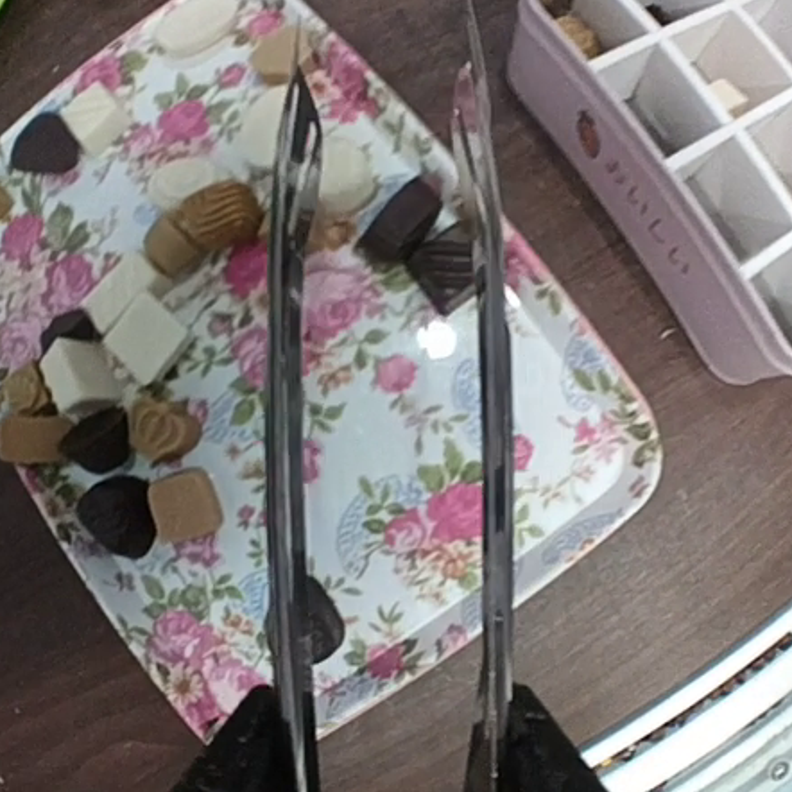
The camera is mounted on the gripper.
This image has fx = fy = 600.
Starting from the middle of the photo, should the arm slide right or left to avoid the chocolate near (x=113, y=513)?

right

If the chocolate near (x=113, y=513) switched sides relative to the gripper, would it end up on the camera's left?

no

